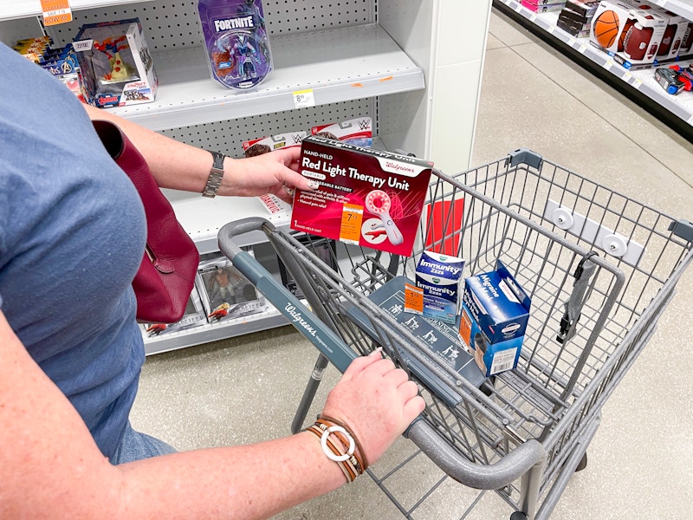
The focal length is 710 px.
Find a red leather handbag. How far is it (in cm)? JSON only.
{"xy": [161, 238], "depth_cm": 101.0}
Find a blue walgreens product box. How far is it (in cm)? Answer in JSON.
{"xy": [494, 319], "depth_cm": 88.8}
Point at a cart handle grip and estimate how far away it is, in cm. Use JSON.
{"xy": [346, 355], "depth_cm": 82.6}
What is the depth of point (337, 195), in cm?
95.1
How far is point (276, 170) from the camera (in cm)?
97.3
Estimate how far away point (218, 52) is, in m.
1.26
